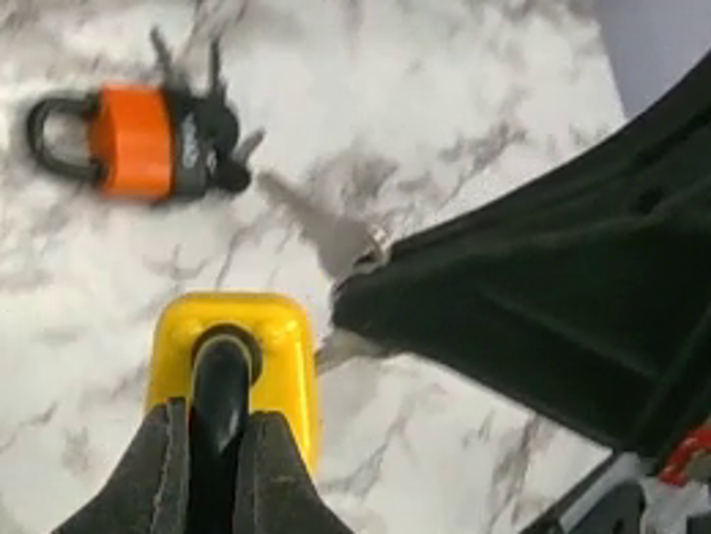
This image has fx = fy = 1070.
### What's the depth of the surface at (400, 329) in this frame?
About 26.7 cm.

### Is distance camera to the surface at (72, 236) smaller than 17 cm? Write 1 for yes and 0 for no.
0

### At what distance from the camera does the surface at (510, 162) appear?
It's 65.7 cm away.

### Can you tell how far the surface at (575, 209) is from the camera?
I'd say 24.8 cm.

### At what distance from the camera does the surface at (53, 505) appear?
Around 36.4 cm.

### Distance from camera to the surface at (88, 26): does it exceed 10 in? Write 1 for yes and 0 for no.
1

